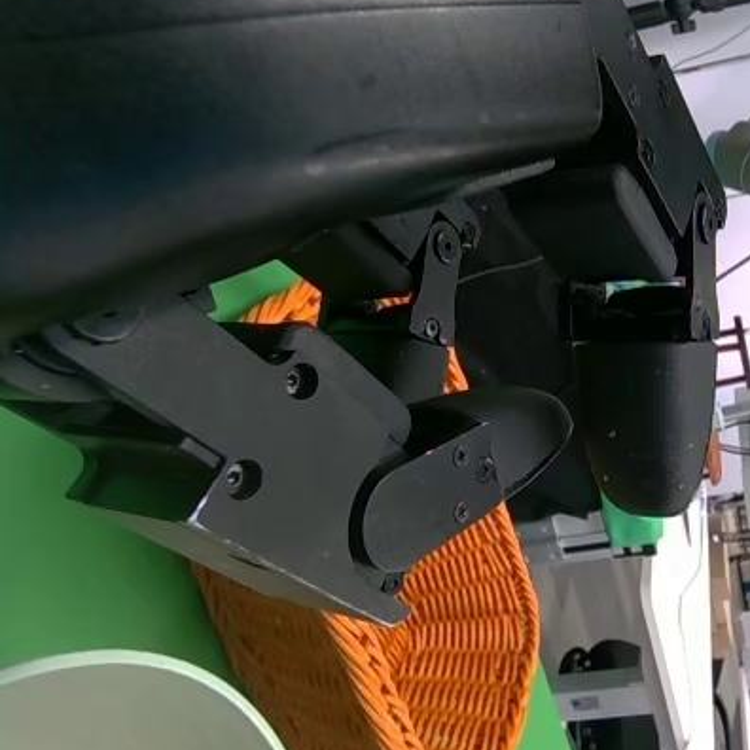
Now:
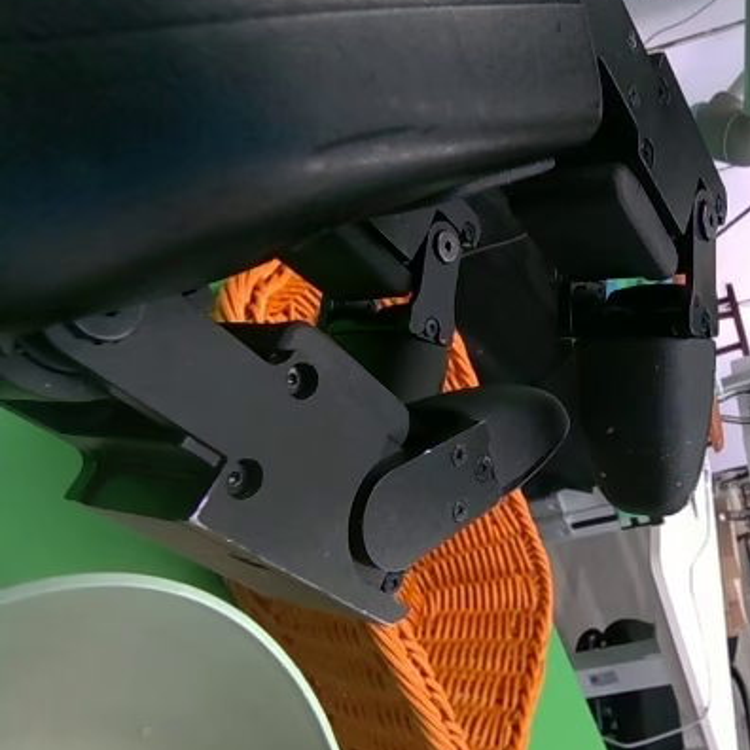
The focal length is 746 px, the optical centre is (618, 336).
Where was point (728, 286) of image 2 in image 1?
[736, 318]
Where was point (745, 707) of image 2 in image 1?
[725, 736]
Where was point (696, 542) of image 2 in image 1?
[687, 573]
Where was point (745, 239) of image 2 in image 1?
out of view
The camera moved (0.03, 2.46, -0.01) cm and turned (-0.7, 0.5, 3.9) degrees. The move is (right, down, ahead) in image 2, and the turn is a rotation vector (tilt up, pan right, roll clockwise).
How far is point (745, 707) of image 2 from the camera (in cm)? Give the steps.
Same point in image 1: (725, 736)
Lens distortion: small
Corrected for the turn = (725, 736) rotated by (0.7, -0.5, -3.9) degrees = (744, 716)
Parallax in y = 716 - 707 = 9 px, too small to triangulate
Depth ≈ 222.7 cm
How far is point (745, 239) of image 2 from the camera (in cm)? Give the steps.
Same point in image 1: out of view, so can't triangulate
Depth ≈ 213.5 cm
